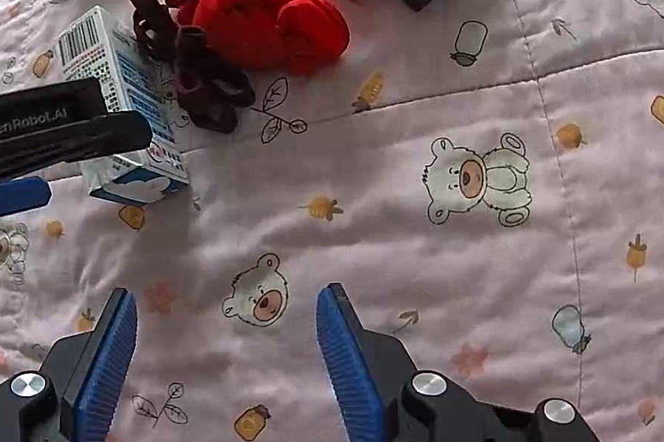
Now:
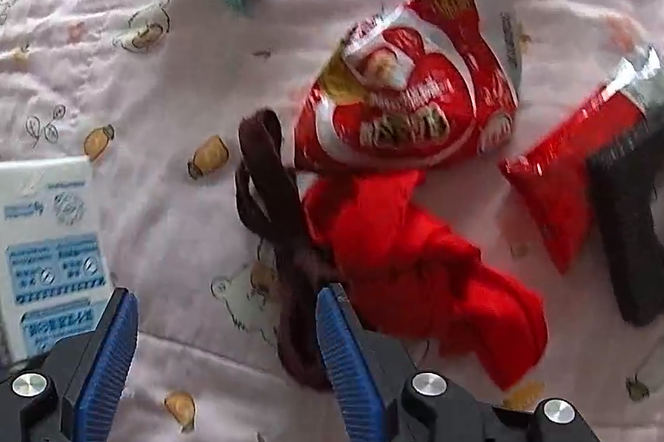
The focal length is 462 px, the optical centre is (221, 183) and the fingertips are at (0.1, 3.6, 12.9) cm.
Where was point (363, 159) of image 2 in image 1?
out of view
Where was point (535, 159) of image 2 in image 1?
out of view
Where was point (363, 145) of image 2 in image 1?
out of view
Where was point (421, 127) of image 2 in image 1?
out of view
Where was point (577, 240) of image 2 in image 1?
out of view
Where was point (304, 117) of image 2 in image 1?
out of view
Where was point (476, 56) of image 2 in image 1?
out of view
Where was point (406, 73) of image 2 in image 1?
out of view
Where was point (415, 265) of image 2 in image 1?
[236, 5]
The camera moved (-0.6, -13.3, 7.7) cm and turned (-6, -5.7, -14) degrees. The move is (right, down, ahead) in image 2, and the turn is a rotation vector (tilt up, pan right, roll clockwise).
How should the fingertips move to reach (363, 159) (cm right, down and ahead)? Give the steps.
Match in image 1: out of view, so can't triangulate
Depth by eye ~ 15.9 cm
Right of the camera = (x - centre x) * depth / focal length = (363 - 221) * 15.9 / 462 = 4.9 cm
Down from the camera = (y - centre y) * depth / focal length = (159 - 183) * 15.9 / 462 = -0.8 cm
Offset = (right, down, depth) - fingertips = (4.9, -0.8, 15.9) - (0.1, 3.6, 12.9) = (4.8, -4.4, 3.0) cm
Would closing now pinch that exact spot? no
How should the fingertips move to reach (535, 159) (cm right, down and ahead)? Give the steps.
Match in image 1: out of view, so can't triangulate
Depth by eye ~ 14.0 cm
Right of the camera ~ 11.4 cm
Down from the camera ~ -0.9 cm
Offset = (right, down, depth) - fingertips = (11.4, -0.9, 14.0) - (0.1, 3.6, 12.9) = (11.3, -4.5, 1.1) cm
Would closing now pinch that exact spot? no
